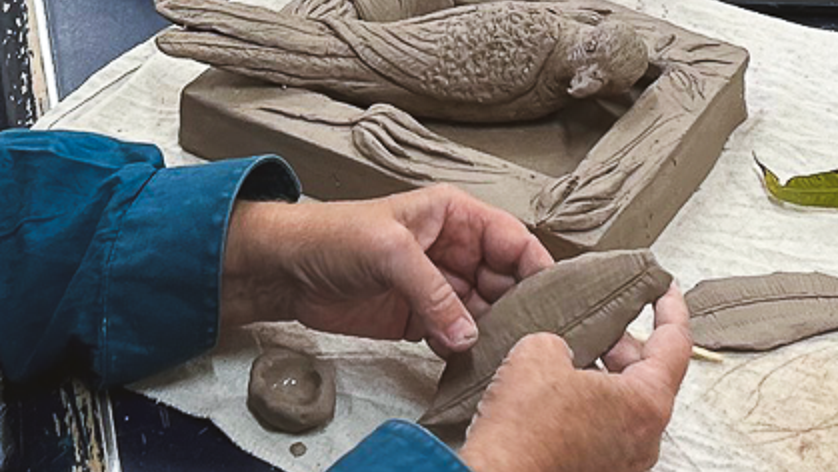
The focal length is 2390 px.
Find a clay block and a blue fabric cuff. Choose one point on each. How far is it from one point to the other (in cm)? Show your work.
Clay block: pixel (501, 163), depth ≈ 130.5 cm
Blue fabric cuff: pixel (177, 263), depth ≈ 121.5 cm
Offset in the image plane ≈ 17.1 cm
Depth offset = 130.5 − 121.5 = 9.0 cm
Distance = √(offset in the image plane² + depth offset²) = √(17.1² + 9.0²) = 19.3 cm
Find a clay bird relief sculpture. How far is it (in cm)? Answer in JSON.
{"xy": [417, 57], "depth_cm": 135.2}
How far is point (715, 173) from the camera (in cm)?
136.8
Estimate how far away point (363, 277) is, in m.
1.202
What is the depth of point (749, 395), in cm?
122.7
